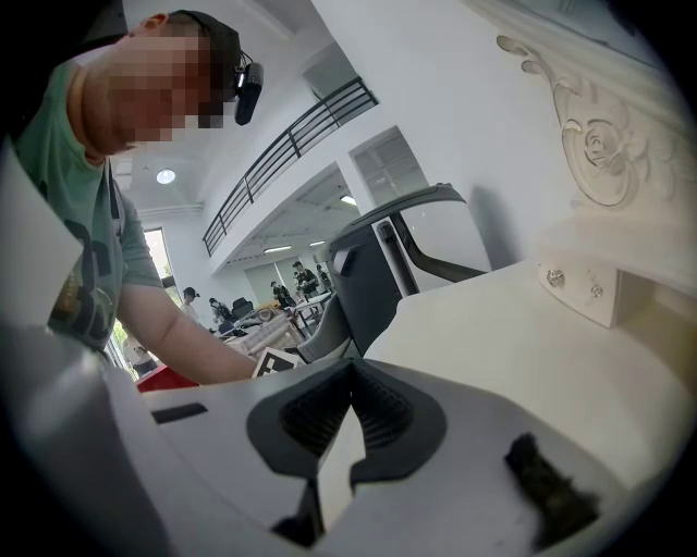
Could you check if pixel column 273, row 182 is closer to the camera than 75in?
no
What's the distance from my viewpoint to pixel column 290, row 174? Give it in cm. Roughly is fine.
about 245cm
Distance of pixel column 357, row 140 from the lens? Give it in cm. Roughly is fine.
about 191cm
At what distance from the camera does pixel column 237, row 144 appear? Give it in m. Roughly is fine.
about 2.73m
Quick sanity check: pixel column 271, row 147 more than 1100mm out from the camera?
yes
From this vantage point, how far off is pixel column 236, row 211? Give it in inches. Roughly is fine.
about 131in
